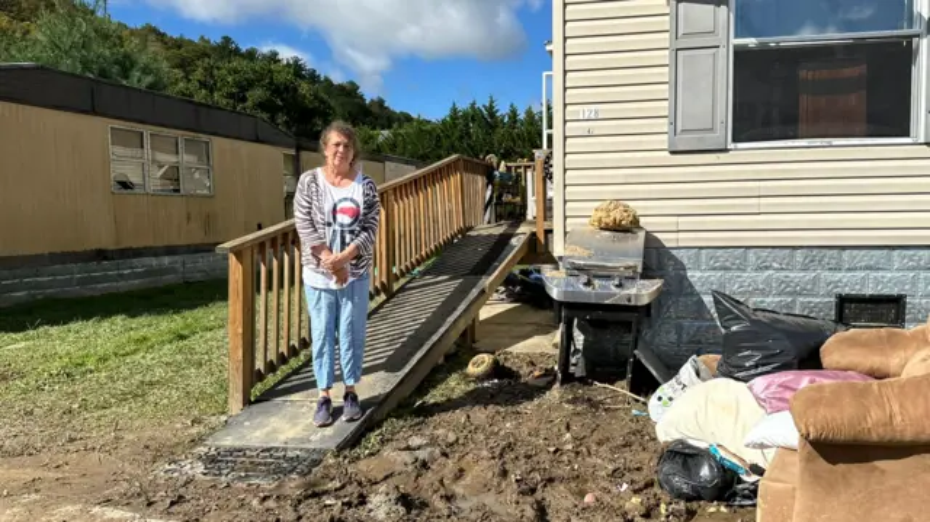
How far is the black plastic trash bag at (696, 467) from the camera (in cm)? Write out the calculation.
Edges: (656, 474), (736, 474)
Actual size ≈ 33.0 cm
Apparent size = 736 - 656 = 80 px
Focal length ≈ 700 px
Distance from the camera = focal length · actual size / apparent size = 700 · 33.0 / 80 = 288.8 cm
